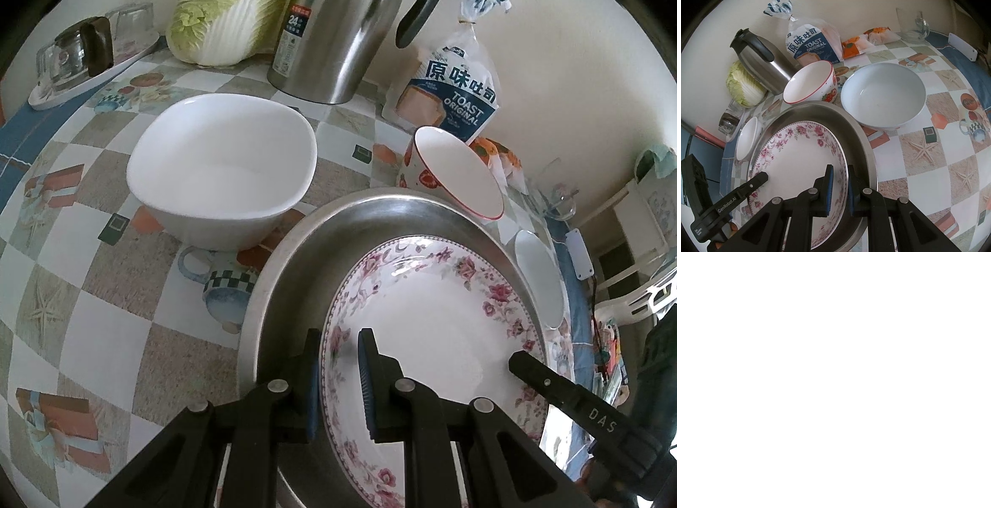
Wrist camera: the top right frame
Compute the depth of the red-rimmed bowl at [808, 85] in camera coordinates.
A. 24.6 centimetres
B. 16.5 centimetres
A. 24.6 centimetres
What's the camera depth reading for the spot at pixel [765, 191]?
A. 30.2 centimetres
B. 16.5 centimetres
B. 16.5 centimetres
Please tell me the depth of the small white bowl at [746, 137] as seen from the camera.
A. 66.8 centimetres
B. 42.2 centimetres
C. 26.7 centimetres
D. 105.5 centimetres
C. 26.7 centimetres
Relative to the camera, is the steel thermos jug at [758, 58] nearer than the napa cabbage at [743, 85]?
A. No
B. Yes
B. Yes
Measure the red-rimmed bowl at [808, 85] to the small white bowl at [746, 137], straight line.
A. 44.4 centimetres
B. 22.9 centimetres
B. 22.9 centimetres
